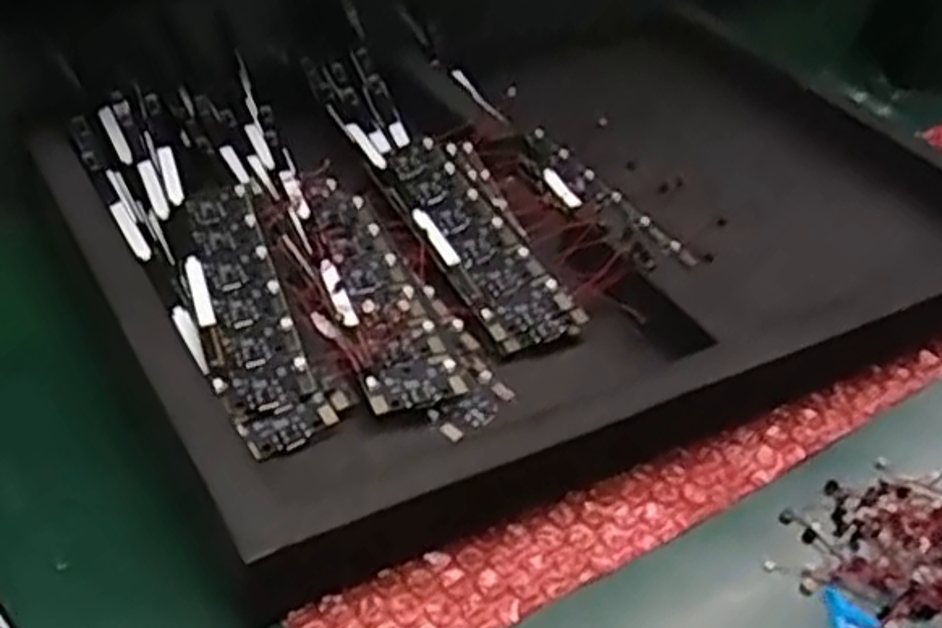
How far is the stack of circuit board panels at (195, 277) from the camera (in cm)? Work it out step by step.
Edge pixels: (118, 93), (313, 437)
Actual span ≈ 16.6 cm
Span in pixels = √((313 - 118)² + (437 - 93)²) = 395 px
Focal length ≈ 990 px
Distance = focal length · actual span / span in pixels = 990 · 16.6 / 395 = 41.6 cm
